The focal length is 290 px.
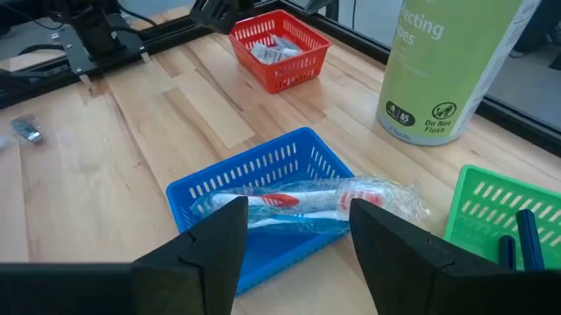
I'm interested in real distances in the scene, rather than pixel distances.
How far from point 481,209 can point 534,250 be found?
0.050 m

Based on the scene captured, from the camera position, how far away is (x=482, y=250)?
0.844 feet

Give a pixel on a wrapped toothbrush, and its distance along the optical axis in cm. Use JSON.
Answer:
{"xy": [306, 203], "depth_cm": 22.7}

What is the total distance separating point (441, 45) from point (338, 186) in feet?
0.551

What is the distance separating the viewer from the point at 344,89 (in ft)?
1.405

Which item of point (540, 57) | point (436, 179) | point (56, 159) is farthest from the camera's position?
point (540, 57)

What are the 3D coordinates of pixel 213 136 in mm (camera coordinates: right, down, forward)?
(-86, -29, 378)

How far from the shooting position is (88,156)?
36.9 cm

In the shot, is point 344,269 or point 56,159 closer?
point 344,269

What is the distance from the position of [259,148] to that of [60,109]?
36.5 cm

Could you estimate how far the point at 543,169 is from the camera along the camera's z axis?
0.313 meters

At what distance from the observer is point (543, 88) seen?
169.5 cm

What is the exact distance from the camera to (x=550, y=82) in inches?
67.98

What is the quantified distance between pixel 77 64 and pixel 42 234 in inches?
12.41

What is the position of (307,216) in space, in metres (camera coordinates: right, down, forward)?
(0.023, 0.046, 0.229)

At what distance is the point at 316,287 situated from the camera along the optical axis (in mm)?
246

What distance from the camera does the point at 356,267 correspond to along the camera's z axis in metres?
0.256

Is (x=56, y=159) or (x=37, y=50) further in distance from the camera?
(x=37, y=50)
